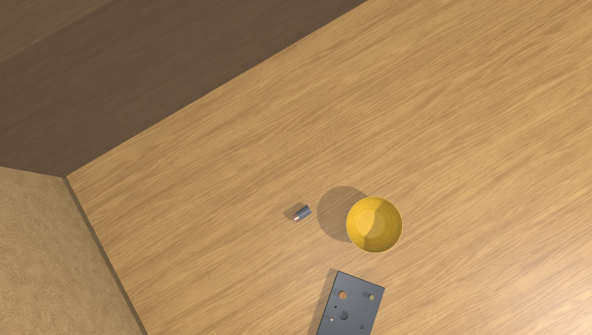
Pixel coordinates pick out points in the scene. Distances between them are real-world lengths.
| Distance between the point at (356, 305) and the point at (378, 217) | 24.0 cm |
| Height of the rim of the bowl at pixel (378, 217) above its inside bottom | 5.9 cm |
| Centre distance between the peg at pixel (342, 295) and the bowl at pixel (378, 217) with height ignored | 20.1 cm |
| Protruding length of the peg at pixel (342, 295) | 1.6 cm |
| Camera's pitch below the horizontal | 82° |
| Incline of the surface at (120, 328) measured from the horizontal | 90° |
